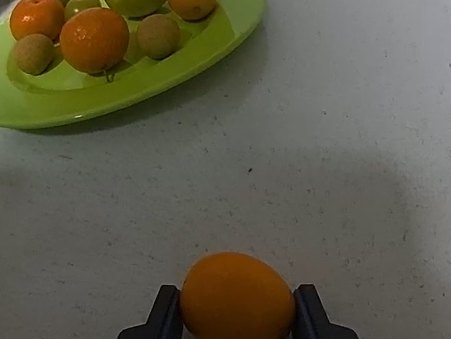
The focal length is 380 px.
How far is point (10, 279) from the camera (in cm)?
14.4
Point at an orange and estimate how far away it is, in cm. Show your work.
Position in the image: (237, 304)
Endpoints: (184, 280), (289, 332)
Span in the image = √((289 - 184)² + (332 - 280)²) = 117 px
Real span ≈ 3.5 cm
Distance = focal length × real span / span in the image = 380 × 3.5 / 117 = 11.4 cm
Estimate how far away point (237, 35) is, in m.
0.19
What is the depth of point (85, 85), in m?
0.20
